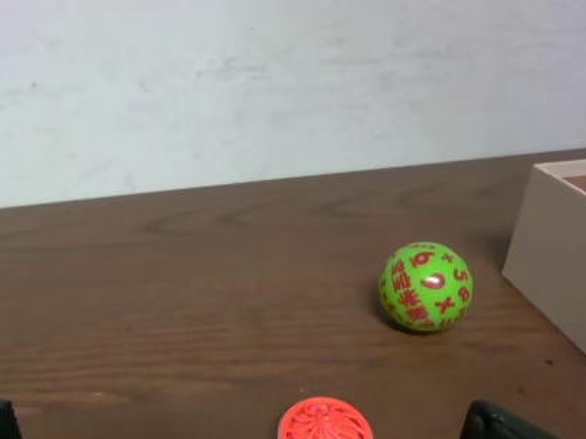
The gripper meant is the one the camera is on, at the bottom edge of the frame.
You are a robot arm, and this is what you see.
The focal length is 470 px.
Ignoring left-right and up-down, how far ahead of the fingers along the tool axis is the orange toy?
Answer: That'd be 12.1 centimeters.
According to the camera on the gripper, do we move up or down to point at the orange toy?
Answer: It has to go down to point at the orange toy.
The orange toy - right of the hand or not? (Y/N)
Answer: Y
